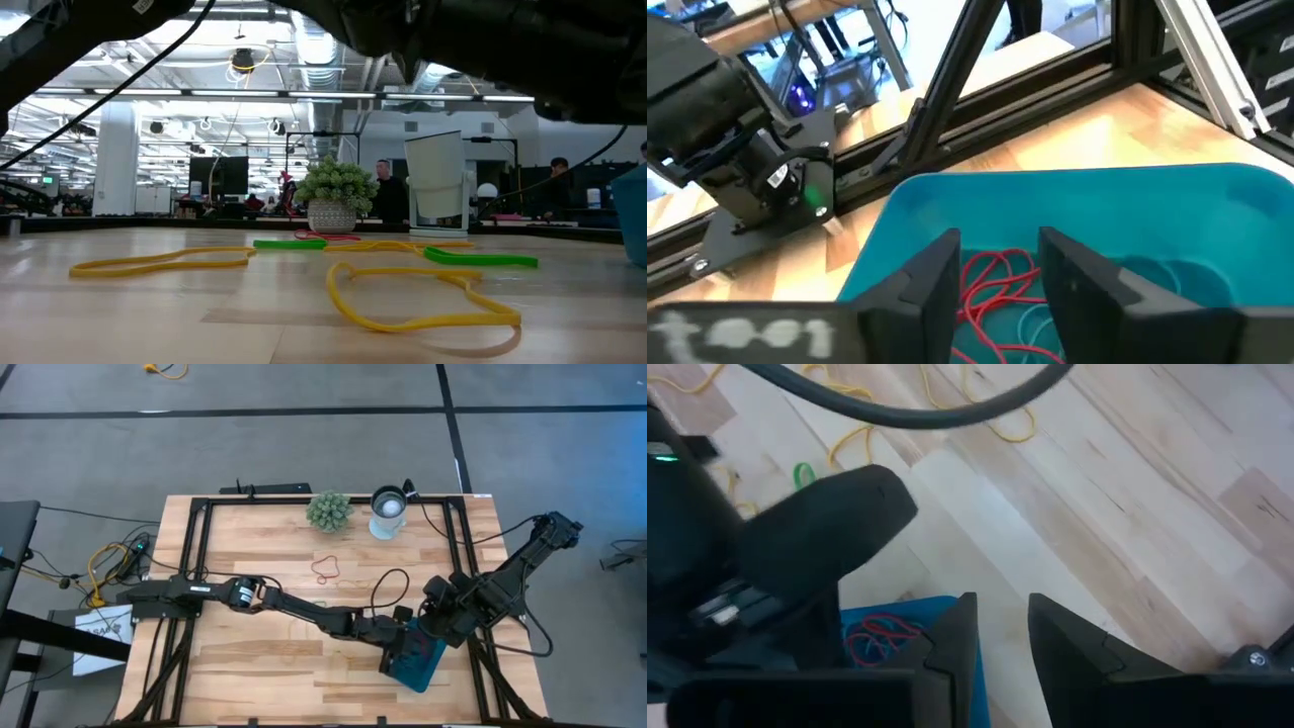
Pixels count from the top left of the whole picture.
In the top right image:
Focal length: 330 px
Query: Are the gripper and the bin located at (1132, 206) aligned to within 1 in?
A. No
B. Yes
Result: A
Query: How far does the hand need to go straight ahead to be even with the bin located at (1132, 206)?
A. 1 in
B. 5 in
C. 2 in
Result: C
